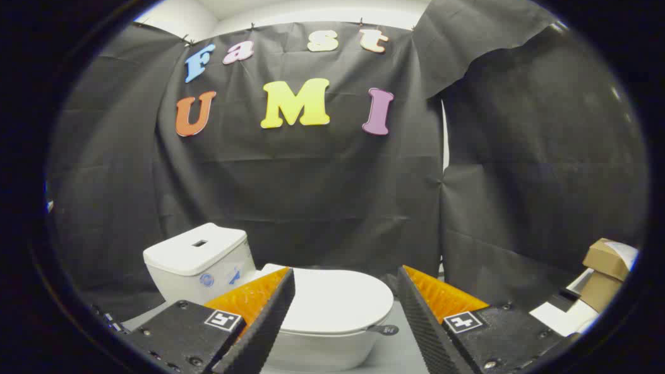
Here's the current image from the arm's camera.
the toilet located at (320, 327) distance from the spot at (470, 70) (millimetres) ... 1171
the toilet located at (320, 327) camera range (millimetres) ... 374
greater camera distance (the spot at (385, 244), the spot at (509, 153)) ... spot at (385, 244)
the spot at (321, 175) depth (from camera) (millimetres) ... 1139
the spot at (513, 156) camera range (millimetres) ... 504
